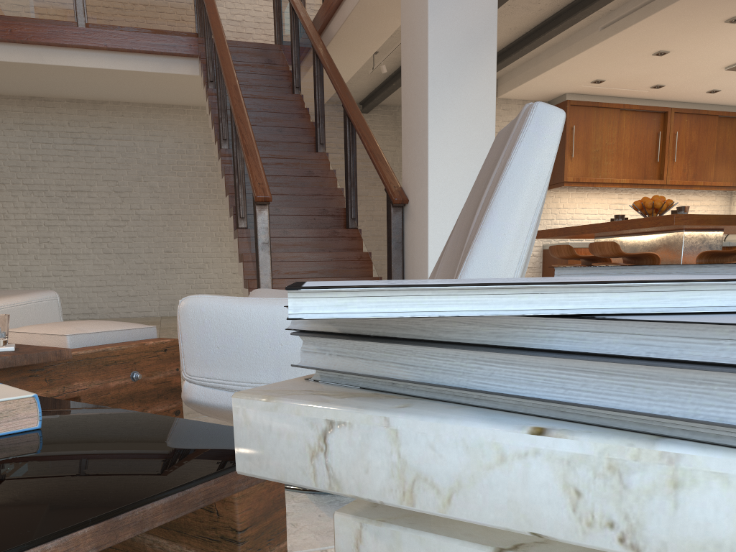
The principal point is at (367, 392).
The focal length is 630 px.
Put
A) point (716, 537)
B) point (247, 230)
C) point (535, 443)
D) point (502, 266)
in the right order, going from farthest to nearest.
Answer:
1. point (247, 230)
2. point (502, 266)
3. point (535, 443)
4. point (716, 537)

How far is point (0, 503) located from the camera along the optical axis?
0.66m

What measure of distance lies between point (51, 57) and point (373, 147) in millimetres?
4620

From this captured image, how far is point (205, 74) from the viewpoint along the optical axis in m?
6.79

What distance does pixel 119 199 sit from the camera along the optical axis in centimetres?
855

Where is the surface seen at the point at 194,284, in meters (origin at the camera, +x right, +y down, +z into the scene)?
(-2.50, -1.57, 9.04)

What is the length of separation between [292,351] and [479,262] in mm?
516

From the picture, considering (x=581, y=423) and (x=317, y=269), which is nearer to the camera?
(x=581, y=423)

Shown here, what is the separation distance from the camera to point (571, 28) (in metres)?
6.56

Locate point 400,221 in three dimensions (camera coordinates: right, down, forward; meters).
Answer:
(0.22, -1.14, 4.19)

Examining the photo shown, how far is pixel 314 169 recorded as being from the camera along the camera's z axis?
18.4ft

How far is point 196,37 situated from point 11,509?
26.0 feet

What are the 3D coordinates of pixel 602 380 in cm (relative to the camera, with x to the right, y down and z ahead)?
(11, -1, 30)

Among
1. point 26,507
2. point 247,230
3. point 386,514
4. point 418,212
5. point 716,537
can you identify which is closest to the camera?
point 716,537

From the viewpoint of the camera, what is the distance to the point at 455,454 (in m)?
0.34

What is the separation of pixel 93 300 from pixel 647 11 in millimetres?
7351

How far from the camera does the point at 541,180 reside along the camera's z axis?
5.14 ft

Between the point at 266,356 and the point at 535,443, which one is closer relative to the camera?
the point at 535,443

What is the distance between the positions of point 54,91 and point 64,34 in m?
1.28

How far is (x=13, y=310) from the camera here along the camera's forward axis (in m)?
2.65

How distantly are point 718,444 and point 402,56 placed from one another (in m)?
4.32

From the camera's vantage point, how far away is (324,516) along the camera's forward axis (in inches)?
59.5
